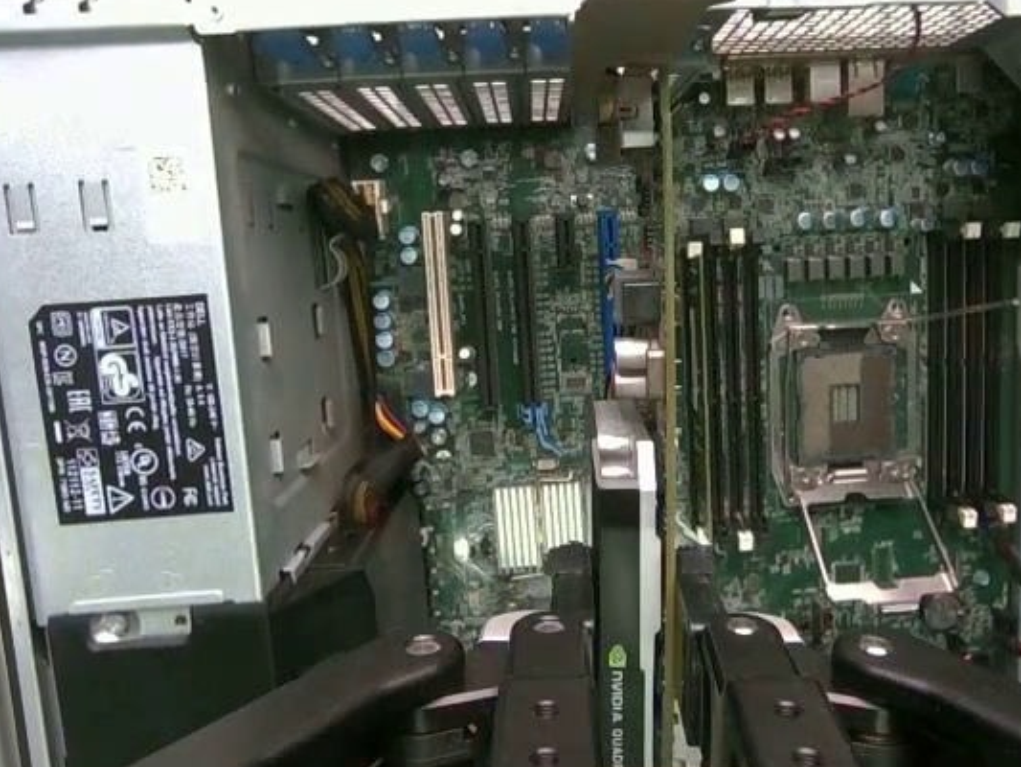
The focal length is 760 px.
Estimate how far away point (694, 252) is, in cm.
34.7
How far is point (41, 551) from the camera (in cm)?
21.8
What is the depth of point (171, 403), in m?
0.22
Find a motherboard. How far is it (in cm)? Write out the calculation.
Position in the image: (847, 265)
Edge pixels: (380, 384), (1009, 352)
Span in pixels = sqrt((1009 - 380)^2 + (384 - 352)^2) = 630 px
Real span ≈ 31.6 cm
Distance from the camera = focal length * real span / span in pixels = 760 * 31.6 / 630 = 38.1 cm
